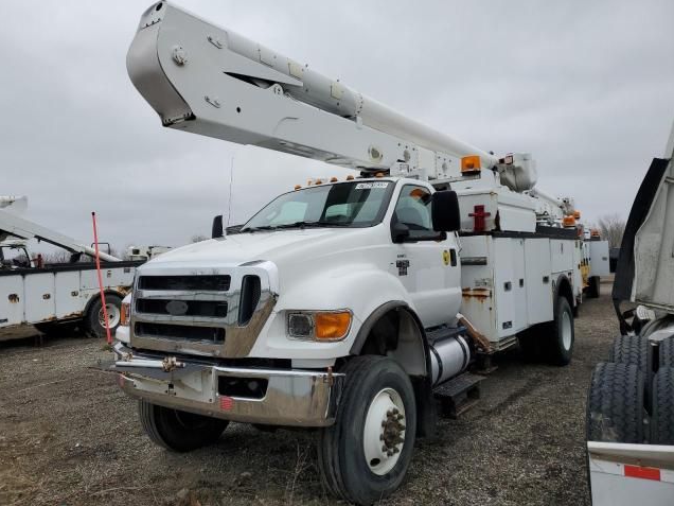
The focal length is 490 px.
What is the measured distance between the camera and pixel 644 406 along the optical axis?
2.45 metres

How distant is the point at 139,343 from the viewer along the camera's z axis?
3458 millimetres

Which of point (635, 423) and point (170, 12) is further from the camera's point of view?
point (170, 12)

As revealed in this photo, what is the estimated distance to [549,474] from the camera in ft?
11.6

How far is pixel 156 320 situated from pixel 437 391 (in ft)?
8.12

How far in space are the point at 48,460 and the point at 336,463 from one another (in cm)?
285

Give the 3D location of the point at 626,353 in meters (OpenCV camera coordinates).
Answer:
(1.64, 0.57, 2.79)

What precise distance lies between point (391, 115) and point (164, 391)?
4154mm

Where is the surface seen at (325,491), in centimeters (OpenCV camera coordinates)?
(-7, 159, 329)

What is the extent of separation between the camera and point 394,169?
17.9 ft

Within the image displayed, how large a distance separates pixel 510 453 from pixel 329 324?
211 centimetres

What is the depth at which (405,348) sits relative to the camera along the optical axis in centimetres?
381

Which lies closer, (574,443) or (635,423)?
(635,423)

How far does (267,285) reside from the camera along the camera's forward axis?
292 centimetres

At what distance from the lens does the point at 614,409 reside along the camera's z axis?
239 cm

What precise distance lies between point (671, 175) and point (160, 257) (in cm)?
356

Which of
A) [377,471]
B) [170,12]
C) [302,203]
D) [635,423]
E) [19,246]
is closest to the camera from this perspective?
[635,423]

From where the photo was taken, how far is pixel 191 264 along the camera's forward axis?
3272 mm

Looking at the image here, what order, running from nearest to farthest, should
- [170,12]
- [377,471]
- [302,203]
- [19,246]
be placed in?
[377,471], [170,12], [302,203], [19,246]

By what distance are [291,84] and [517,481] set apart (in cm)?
382

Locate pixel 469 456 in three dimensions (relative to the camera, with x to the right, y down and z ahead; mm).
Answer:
(1051, 1607, 3894)

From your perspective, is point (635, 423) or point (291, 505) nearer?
point (635, 423)

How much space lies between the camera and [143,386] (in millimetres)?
3315
